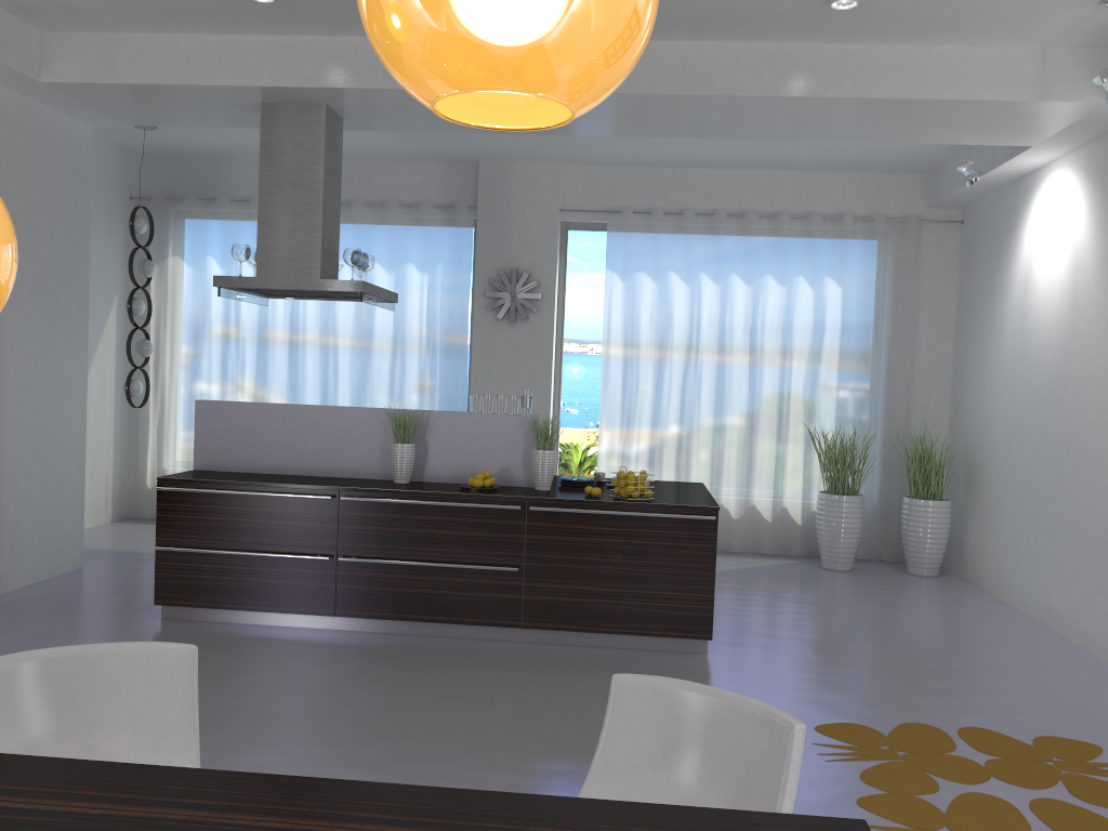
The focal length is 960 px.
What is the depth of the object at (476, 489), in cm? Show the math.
Opposite edges: (460, 488), (497, 487)
True size ≈ 22.5 cm
Size in the image = √((497 - 460)² + (488 - 487)²) = 37 px
Distance from the camera = focal length × true size / size in the image = 960 × 22.5 / 37 = 583.8 cm
